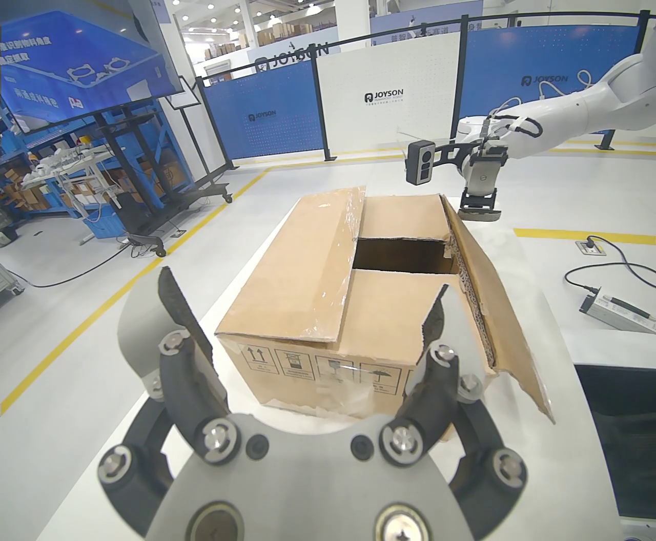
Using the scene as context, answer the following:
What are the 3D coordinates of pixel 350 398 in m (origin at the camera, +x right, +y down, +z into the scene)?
(0.038, 0.125, 0.245)

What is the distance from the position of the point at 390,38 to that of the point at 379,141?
0.934 m

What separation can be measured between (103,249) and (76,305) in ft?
2.694

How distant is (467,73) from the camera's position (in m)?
2.164

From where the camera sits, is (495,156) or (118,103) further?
(118,103)

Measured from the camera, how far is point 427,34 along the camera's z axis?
209.1cm

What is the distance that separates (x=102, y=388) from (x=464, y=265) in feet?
5.083

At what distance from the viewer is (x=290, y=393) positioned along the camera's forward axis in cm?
27.7

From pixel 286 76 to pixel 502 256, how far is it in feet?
10.102

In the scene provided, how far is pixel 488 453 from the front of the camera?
0.201ft

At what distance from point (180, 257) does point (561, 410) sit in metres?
2.124

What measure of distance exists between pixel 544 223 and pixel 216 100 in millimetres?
3602

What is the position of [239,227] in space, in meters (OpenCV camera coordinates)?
(-0.646, -0.411, 2.118)

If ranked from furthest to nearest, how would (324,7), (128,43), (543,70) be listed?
1. (324,7)
2. (543,70)
3. (128,43)

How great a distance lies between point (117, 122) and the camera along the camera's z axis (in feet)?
5.824

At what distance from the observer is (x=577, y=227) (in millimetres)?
1421

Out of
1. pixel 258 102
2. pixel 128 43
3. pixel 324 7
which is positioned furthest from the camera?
pixel 324 7

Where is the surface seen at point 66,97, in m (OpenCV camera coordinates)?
(-1.545, -1.116, 1.363)

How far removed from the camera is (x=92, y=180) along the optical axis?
2.032 m

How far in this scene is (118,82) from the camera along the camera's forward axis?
1602 mm

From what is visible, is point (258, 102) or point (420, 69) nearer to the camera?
point (420, 69)

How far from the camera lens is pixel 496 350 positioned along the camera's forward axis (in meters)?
0.175
